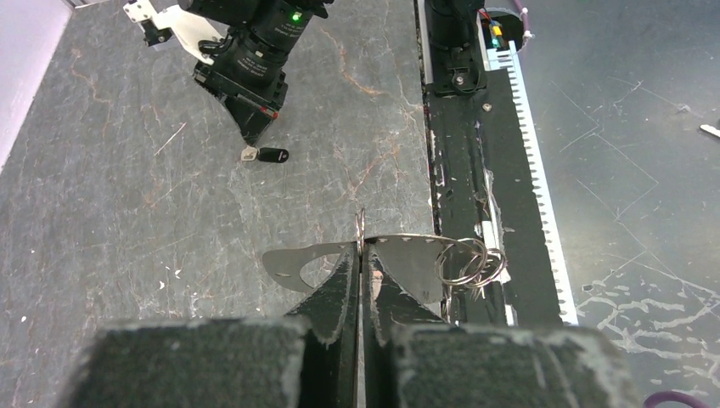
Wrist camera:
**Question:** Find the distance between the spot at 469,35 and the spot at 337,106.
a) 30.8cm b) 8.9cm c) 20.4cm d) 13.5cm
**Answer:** c

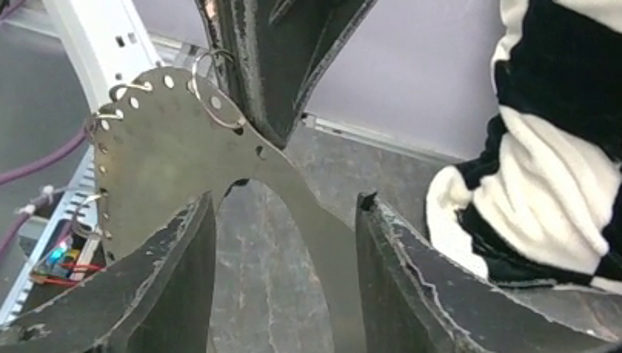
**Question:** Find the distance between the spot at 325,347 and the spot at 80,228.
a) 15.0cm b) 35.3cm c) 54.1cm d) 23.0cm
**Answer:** d

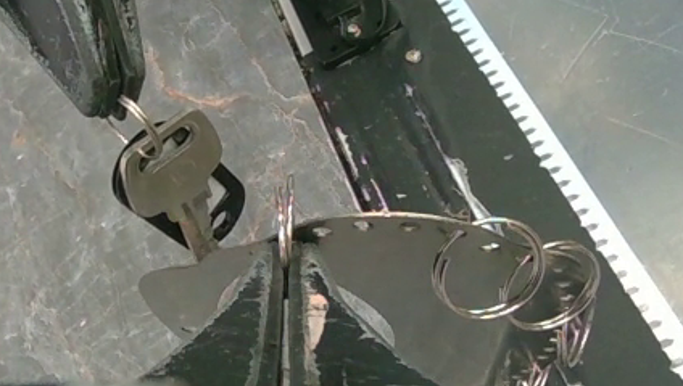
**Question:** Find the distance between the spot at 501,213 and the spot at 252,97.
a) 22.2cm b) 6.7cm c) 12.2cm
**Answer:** a

